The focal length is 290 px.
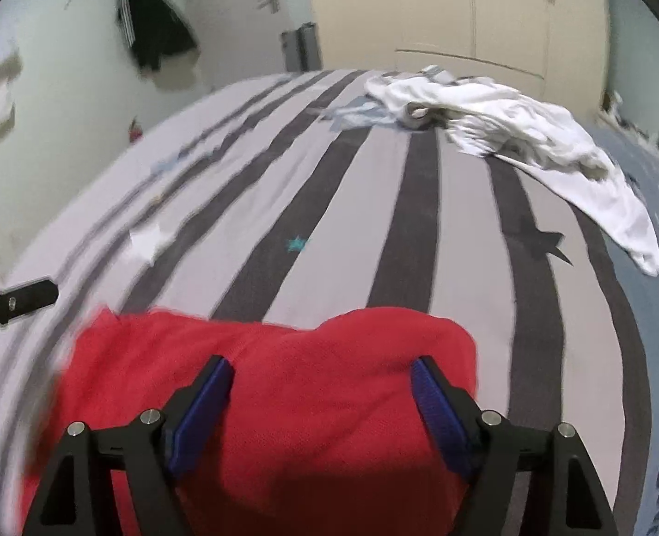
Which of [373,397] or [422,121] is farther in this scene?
[422,121]

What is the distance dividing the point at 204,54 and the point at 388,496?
8.756ft

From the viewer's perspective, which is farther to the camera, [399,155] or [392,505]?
[399,155]

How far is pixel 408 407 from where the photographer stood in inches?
4.03

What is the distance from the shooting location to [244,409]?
103mm

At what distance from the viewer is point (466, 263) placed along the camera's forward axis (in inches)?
7.43

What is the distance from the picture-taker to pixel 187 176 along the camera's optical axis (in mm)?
337

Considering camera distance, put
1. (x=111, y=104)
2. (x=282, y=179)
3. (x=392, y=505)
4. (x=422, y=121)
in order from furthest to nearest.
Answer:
(x=111, y=104), (x=422, y=121), (x=282, y=179), (x=392, y=505)

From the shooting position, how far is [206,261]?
217 millimetres

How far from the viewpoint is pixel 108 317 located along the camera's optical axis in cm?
16.3

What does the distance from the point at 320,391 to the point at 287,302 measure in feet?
0.268

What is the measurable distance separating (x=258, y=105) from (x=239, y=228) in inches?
17.40

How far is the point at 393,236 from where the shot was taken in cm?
21.4

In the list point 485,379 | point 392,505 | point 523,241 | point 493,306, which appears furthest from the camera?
point 523,241

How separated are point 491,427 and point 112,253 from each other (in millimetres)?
346

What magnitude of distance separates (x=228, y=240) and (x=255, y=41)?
2.175 m

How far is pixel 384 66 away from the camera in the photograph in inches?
44.07

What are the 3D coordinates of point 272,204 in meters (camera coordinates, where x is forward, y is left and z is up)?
(0.260, 0.054, 0.060)

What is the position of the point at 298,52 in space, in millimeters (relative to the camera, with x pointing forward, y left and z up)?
(1254, 163, 1218)

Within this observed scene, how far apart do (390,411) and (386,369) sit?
0.064ft

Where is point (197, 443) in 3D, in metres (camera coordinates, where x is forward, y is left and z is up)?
(0.071, 0.042, -0.056)

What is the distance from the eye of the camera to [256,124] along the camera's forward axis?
43.8cm

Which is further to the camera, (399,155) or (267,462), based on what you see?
(399,155)
